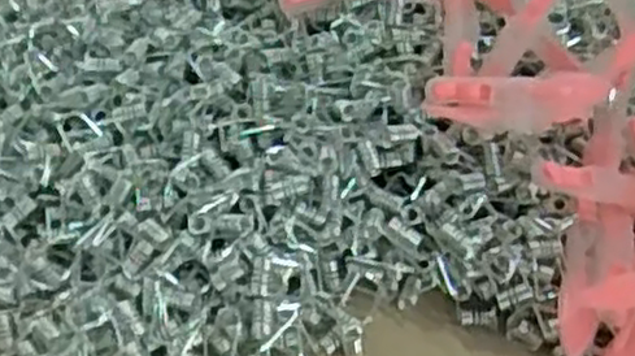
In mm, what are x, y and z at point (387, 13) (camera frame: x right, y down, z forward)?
(30, -71, 406)

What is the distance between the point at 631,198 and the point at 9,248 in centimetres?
24.7

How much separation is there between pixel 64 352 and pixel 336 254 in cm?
10.9

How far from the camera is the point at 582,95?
38.2 centimetres

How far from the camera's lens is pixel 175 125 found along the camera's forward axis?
392mm

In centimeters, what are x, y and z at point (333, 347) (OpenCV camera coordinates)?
(0.6, 6.4, 35.6)

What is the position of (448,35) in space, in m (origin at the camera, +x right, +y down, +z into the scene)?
(0.055, -0.060, 0.396)

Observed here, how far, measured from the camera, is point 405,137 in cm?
37.8

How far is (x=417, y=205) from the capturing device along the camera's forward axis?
0.37 metres

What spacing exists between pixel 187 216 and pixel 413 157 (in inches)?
3.67

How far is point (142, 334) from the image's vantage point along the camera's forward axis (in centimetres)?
34.9

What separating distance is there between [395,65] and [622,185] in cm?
10.4

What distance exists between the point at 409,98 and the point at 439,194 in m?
0.04

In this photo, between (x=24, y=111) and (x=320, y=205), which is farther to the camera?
(x=24, y=111)

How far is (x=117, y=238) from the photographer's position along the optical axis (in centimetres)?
36.9

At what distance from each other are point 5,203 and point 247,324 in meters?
0.11

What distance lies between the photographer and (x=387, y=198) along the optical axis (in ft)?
1.22

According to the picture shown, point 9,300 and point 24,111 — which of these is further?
point 24,111

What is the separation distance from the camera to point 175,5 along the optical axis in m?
0.43

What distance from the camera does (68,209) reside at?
377 mm
